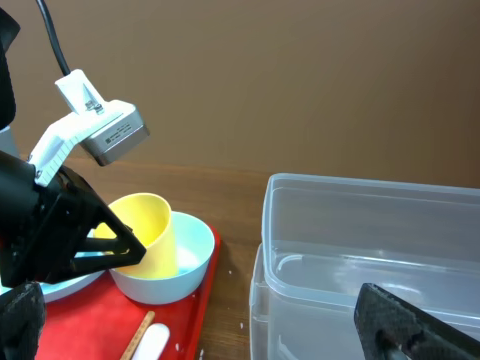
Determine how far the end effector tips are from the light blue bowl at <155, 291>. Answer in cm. 23.1 centimetres
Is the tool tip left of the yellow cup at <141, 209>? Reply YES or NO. NO
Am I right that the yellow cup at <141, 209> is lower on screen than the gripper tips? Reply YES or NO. NO
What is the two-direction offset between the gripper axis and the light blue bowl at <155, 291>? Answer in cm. left: 4.4 centimetres / down: 15.5 centimetres
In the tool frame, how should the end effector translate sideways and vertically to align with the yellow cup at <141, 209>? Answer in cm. left: 6.4 centimetres / down: 10.1 centimetres
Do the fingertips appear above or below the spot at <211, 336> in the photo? above
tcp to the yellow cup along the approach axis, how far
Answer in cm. 22.8 centimetres
